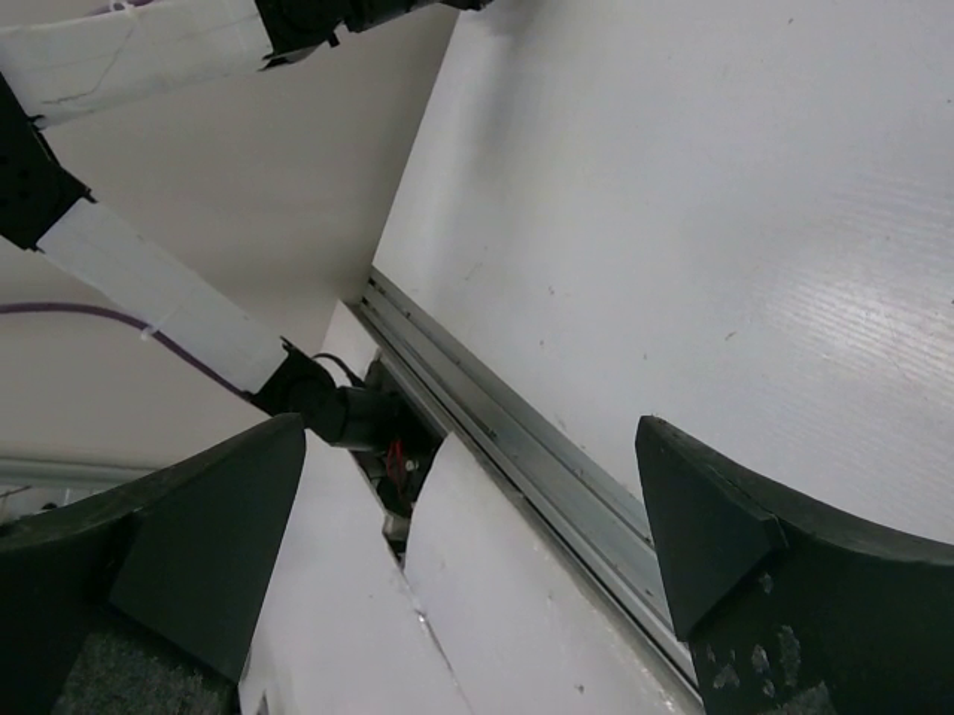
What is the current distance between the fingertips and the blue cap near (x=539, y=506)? No blue cap in view
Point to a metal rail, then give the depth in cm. (x=522, y=462), 44.7 centimetres
